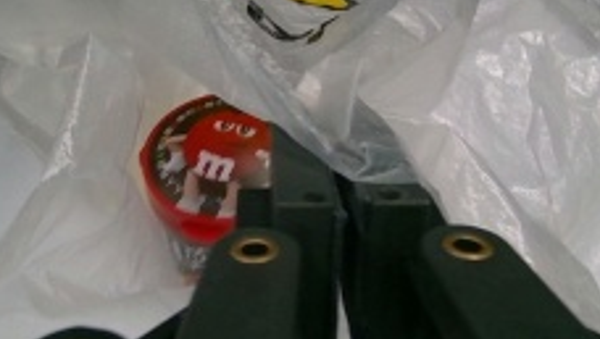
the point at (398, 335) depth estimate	8.4 cm.
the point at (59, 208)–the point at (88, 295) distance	4.2 cm.
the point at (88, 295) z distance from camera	25.7 cm.
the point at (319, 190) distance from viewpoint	8.5 cm.
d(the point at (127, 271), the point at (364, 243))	20.5 cm.
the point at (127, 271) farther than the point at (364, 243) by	18.2 cm.
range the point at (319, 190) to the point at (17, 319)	22.1 cm.
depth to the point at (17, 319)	25.4 cm.
